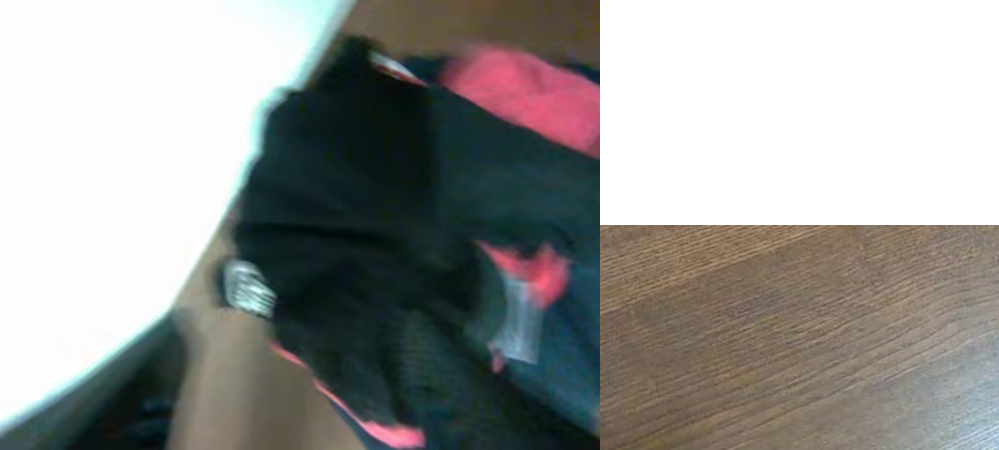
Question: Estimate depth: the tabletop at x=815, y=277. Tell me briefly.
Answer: 29.1cm or so.

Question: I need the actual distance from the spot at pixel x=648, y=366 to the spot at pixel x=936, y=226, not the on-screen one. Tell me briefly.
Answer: Around 20.8cm.

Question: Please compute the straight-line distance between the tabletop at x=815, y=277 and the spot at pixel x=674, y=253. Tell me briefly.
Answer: Estimated: 9.0cm.

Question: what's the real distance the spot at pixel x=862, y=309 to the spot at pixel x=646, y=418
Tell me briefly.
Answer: Around 14.8cm, point to point.

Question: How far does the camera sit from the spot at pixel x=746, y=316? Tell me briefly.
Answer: 28.4cm, roughly.

